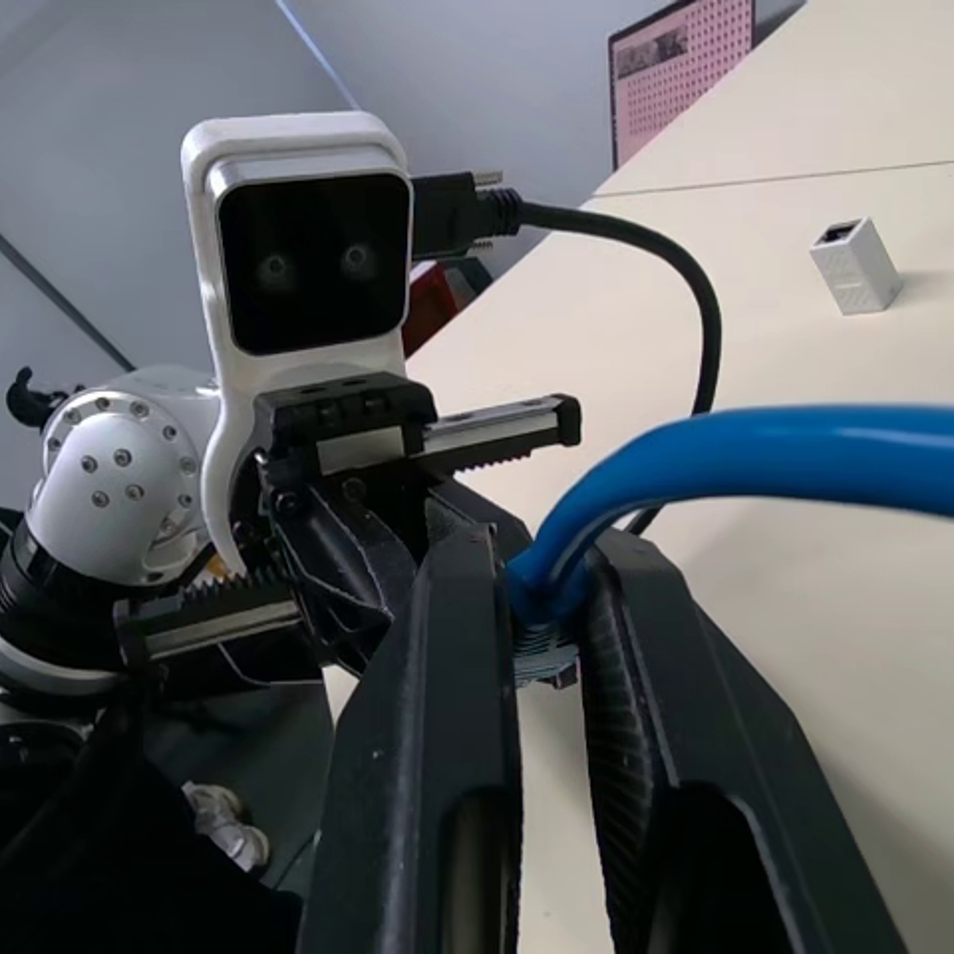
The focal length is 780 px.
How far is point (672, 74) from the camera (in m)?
0.897
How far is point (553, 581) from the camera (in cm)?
7.9
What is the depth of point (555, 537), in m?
0.075
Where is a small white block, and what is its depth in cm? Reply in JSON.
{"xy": [855, 265], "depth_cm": 29.9}
